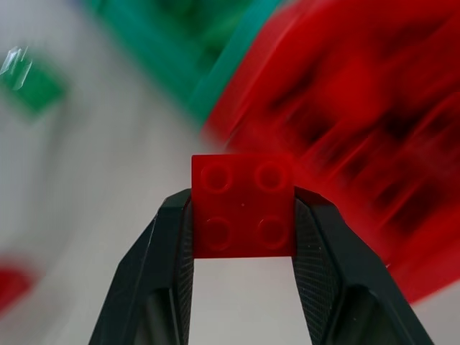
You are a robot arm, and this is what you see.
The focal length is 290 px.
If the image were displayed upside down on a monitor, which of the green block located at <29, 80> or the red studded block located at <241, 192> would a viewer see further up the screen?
The red studded block
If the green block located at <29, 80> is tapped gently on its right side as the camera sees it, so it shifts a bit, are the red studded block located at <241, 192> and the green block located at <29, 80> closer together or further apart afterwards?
Further apart
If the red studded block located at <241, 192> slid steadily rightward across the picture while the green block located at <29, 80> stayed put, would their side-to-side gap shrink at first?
No
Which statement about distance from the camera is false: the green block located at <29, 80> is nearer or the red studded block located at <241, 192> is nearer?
The green block is nearer
